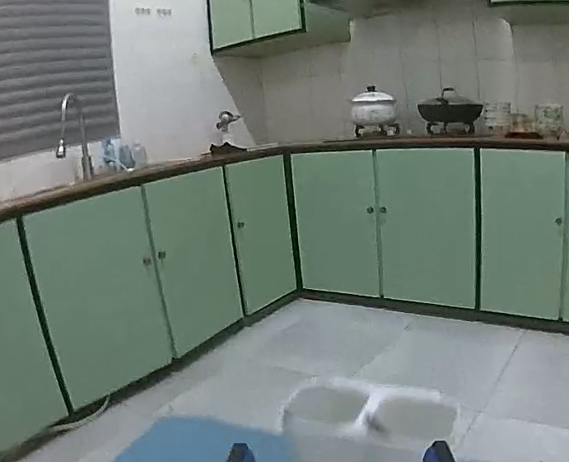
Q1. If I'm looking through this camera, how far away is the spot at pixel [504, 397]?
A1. 4.8 feet.

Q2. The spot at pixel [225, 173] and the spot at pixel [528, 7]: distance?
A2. 4.8 feet.

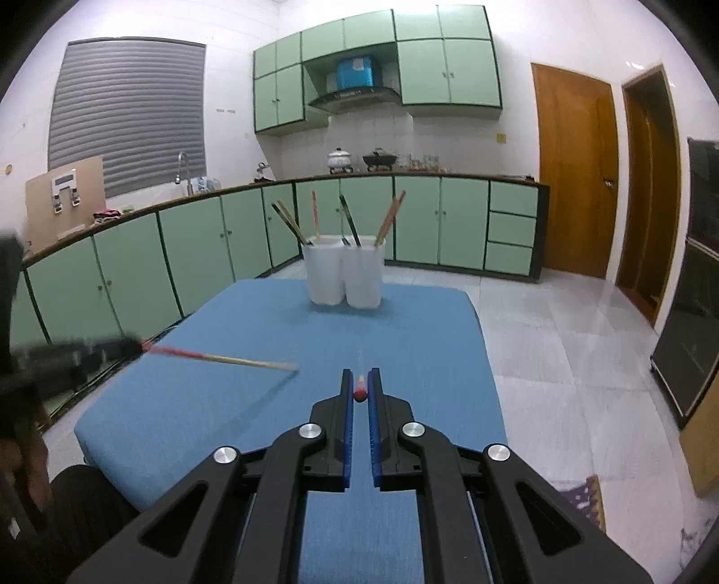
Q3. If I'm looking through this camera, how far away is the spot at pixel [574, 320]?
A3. 4.4 feet.

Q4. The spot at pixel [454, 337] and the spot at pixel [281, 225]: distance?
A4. 7.2 feet.

